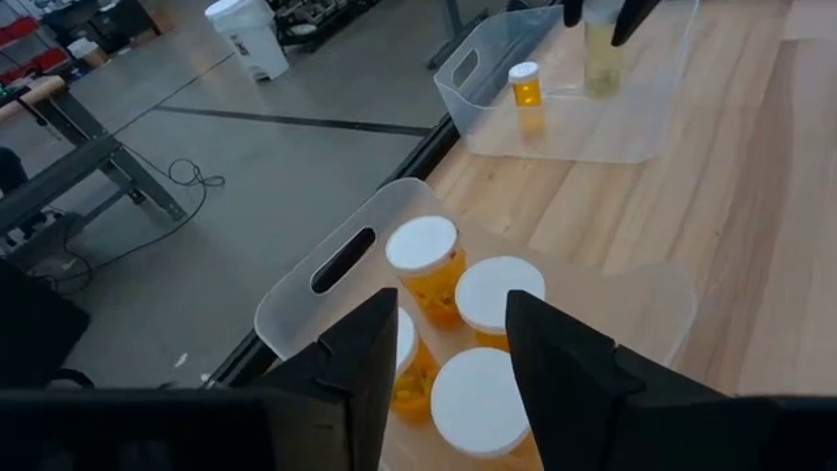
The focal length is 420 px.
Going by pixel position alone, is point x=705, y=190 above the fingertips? yes
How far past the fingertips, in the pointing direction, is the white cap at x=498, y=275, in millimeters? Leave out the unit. 112
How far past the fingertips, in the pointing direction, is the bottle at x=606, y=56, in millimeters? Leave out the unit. 178
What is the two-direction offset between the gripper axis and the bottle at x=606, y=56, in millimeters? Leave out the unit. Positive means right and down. 100, -72
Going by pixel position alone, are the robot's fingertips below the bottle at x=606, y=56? yes
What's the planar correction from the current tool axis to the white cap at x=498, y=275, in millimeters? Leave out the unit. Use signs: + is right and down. 31, 41
